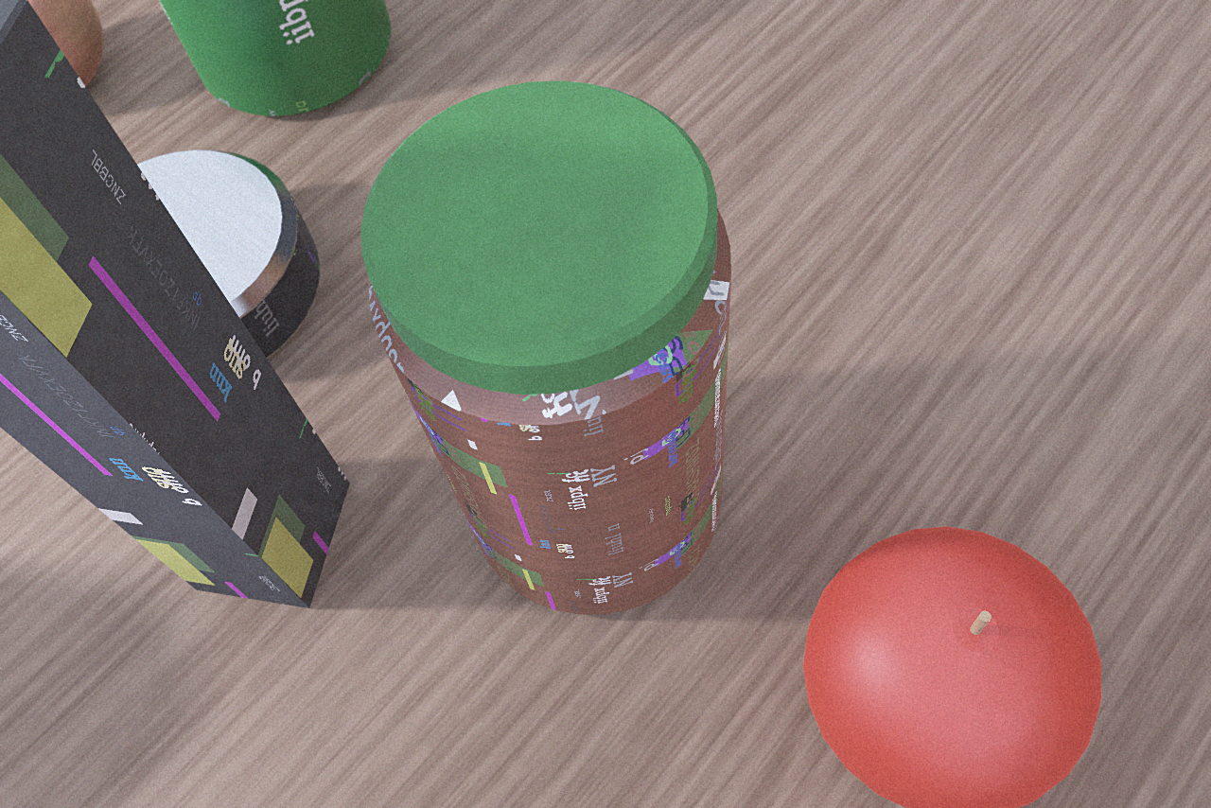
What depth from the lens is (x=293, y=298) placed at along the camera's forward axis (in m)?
0.383

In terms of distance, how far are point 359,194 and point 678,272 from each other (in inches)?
9.63

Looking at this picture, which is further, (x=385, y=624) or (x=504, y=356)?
(x=385, y=624)

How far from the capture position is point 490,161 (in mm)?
232

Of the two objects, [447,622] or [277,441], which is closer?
[277,441]

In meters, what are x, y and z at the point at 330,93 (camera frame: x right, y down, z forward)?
(-0.110, -0.124, 0.439)

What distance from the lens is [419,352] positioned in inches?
8.76

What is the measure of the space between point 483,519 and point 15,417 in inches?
4.41

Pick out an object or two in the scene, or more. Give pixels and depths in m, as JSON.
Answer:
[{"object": "jar", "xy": [561, 333], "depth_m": 0.210}]

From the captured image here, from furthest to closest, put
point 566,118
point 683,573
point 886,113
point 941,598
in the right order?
point 886,113
point 683,573
point 941,598
point 566,118

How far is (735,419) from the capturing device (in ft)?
1.201

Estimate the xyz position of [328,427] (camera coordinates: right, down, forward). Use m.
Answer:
(-0.095, 0.008, 0.377)

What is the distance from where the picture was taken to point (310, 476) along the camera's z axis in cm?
33.3

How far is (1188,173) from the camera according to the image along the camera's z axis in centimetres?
40.1

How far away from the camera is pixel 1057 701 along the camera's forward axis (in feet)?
0.835

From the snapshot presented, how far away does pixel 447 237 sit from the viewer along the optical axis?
22.3cm

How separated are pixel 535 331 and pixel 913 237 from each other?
228mm

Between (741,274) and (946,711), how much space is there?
0.609 ft
